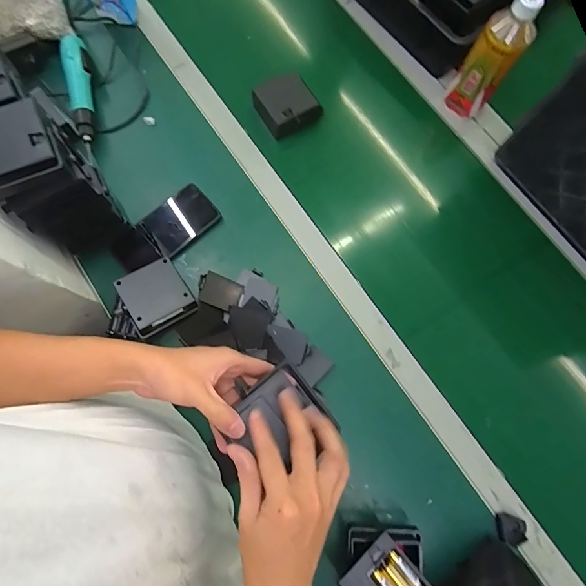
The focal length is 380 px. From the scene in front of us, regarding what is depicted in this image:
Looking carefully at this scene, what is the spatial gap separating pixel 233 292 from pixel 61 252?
0.253 meters

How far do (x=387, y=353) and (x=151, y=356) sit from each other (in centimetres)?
34.5

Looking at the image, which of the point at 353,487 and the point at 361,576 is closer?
the point at 361,576

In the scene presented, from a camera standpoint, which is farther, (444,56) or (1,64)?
(444,56)

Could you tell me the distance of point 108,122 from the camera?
64.5 cm

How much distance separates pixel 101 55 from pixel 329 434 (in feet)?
2.506

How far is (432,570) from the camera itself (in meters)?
0.493

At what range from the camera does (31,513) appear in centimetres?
22.3

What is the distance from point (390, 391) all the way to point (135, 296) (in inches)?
15.55

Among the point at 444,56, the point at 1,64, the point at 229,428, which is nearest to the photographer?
the point at 229,428

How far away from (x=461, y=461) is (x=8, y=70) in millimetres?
752

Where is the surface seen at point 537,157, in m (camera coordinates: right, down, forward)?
(0.361, -0.201, 0.569)

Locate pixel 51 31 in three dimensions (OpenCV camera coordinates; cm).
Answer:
(-41.2, -44.7, 63.1)

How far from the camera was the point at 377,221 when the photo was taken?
2793 millimetres

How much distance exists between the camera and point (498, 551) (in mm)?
483

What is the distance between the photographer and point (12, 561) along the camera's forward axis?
0.647 feet

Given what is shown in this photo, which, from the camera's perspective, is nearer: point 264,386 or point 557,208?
point 264,386

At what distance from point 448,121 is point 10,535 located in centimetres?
78.4

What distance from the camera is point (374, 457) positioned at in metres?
0.536

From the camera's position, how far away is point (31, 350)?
0.332m

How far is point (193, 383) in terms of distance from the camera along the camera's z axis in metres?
0.345

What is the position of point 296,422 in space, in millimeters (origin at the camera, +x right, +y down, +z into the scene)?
(3, 112, 328)

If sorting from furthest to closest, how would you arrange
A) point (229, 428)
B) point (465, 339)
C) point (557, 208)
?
point (465, 339) > point (557, 208) > point (229, 428)
